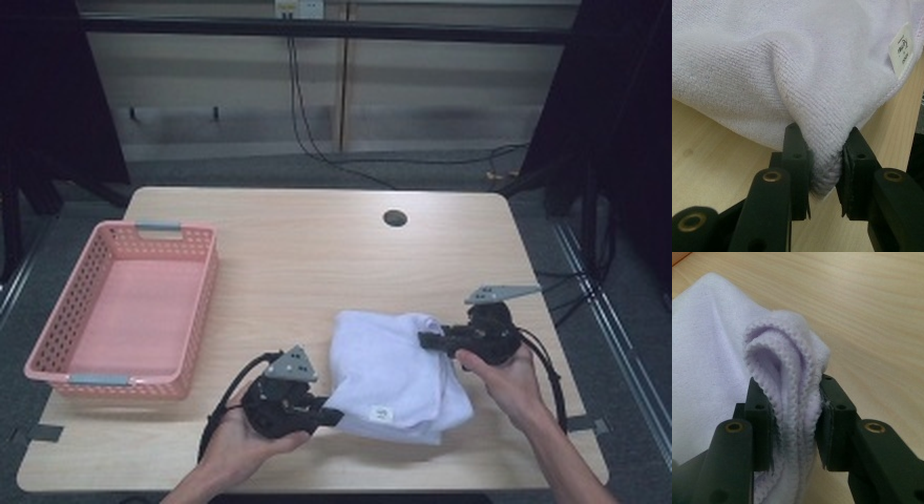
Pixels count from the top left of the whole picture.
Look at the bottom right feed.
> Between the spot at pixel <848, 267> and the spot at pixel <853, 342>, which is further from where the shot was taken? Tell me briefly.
It's the spot at pixel <848, 267>.
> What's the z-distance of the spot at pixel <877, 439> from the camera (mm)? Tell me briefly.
About 67 mm from the camera.
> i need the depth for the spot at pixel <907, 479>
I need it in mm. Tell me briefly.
Around 53 mm.
